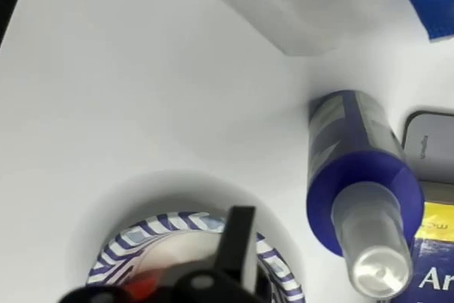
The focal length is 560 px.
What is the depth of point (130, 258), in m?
0.380
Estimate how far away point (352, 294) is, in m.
0.409
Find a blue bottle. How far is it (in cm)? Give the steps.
Position in the image: (363, 184)
Edges: (307, 193), (423, 196)
Apparent size = √((423 − 307)² + (196 − 193)²) = 116 px
Actual size ≈ 4.8 cm
Depth = focal length × actual size / apparent size = 560 × 4.8 / 116 = 23.2 cm
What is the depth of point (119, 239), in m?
0.358
